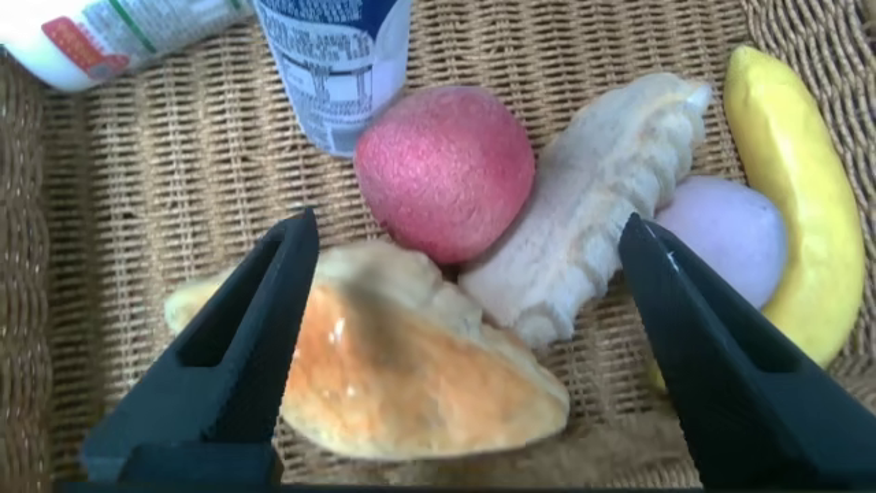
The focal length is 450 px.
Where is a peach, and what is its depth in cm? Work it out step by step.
Pixel: (445, 159)
Opposite edges: (383, 227), (509, 114)
Size in pixels = √((509 - 383)² + (227 - 114)²) = 169 px
Real size ≈ 6.4 cm
Depth = focal length · real size / size in pixels = 450 · 6.4 / 169 = 17.0 cm
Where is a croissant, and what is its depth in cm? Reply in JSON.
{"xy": [616, 162], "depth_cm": 17.6}
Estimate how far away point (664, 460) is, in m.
0.161
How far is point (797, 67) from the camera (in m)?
0.240
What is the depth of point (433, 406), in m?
0.152
